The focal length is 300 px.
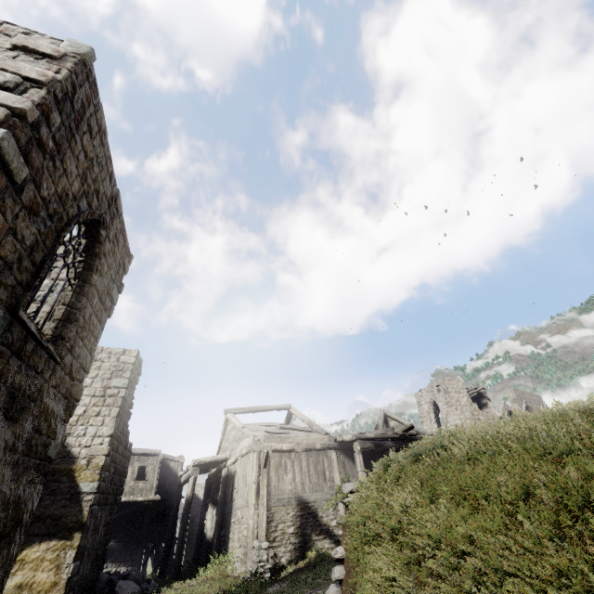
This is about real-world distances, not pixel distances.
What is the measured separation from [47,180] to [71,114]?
134 cm

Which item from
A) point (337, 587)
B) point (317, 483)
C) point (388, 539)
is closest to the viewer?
point (388, 539)

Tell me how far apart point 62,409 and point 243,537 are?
461 inches

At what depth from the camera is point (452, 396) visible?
2928cm

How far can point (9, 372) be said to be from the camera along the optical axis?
15.3 ft

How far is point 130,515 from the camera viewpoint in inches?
862

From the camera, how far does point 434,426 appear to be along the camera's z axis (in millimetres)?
31234

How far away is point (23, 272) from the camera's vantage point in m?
4.62

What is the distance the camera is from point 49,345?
18.7 feet

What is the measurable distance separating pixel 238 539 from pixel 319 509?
165 inches

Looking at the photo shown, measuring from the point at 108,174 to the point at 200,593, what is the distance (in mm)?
14383

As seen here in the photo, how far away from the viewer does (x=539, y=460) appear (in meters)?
2.74

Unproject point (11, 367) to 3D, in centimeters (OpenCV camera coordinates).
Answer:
(-450, 111, 468)

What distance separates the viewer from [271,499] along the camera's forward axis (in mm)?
14680

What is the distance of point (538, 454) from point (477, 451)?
0.71 meters

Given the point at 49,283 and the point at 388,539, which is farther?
the point at 49,283

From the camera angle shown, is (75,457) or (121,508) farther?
(121,508)

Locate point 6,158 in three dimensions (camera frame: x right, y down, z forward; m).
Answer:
(-3.72, -1.78, 3.80)

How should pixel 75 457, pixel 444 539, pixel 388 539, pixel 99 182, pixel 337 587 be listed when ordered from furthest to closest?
pixel 75 457 → pixel 99 182 → pixel 337 587 → pixel 388 539 → pixel 444 539

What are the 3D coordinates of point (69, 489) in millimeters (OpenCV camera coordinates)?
(-8967, 7579, 11688)

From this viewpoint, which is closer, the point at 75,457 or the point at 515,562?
the point at 515,562

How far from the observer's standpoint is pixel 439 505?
3123 millimetres

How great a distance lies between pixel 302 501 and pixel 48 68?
18109mm
